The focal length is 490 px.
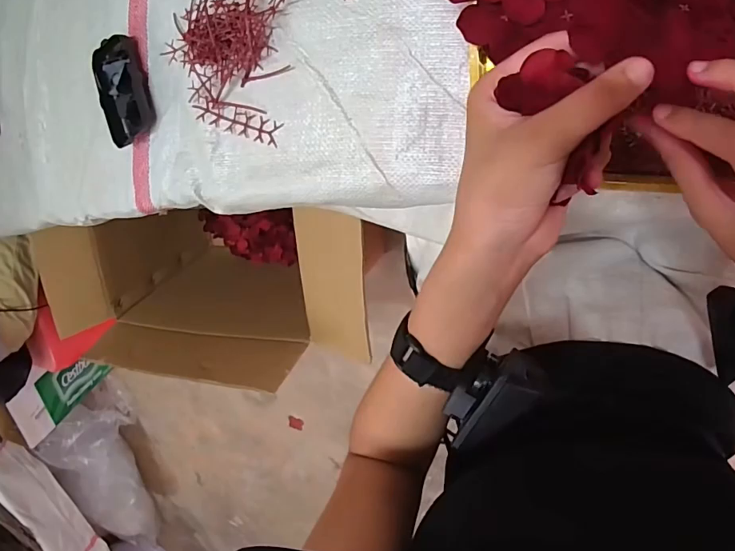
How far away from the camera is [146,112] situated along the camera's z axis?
42.9cm

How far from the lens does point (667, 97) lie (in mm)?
174

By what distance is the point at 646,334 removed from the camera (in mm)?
331

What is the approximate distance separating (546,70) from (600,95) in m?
0.029

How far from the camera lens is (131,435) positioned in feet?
5.769

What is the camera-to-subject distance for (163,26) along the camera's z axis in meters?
0.404

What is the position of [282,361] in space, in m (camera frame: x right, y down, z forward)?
(-0.133, 0.126, 0.740)

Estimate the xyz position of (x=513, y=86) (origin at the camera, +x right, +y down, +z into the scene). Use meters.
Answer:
(0.060, -0.086, 0.202)

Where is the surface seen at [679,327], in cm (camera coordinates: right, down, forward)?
(24.2, 3.8, 32.8)

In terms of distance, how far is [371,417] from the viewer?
13.36 inches

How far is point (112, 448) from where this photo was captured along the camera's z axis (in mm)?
1610

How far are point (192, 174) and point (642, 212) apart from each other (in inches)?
15.21

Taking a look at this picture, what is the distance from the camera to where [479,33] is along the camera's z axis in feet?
0.891

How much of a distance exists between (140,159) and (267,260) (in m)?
0.596

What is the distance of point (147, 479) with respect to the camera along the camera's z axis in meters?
1.823
